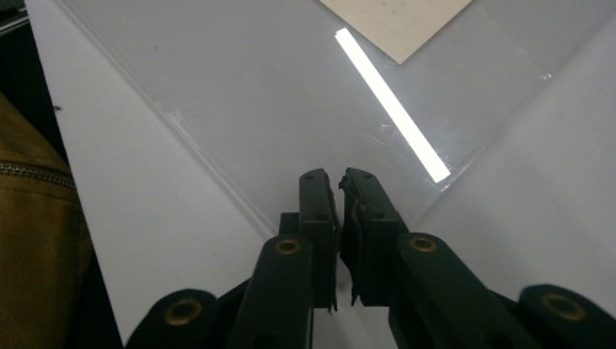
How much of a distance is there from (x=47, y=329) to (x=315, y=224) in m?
0.159

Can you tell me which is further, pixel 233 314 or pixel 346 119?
pixel 346 119

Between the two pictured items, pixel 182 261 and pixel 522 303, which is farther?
pixel 182 261

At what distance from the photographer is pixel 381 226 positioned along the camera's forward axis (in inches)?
2.91

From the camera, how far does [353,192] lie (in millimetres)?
90

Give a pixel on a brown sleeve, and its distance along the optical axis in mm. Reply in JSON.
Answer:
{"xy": [28, 218], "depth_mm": 155}

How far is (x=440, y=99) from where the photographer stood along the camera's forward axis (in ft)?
0.442

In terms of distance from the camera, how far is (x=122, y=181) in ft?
0.427

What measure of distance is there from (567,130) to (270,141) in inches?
4.72

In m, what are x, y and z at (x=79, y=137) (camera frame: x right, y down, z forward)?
(-0.099, -0.016, 0.136)

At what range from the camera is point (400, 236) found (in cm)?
7.2

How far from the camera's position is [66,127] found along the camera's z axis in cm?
13.8

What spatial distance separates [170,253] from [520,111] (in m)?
0.152

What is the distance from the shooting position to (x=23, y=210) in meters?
0.154

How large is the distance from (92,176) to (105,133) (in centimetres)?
2.0

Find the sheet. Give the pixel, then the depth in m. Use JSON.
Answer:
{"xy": [254, 93], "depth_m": 0.139}

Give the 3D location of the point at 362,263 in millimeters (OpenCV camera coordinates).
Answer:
(13, 22, 76)

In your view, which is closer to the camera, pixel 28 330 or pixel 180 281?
pixel 180 281

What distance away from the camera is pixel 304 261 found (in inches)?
2.52
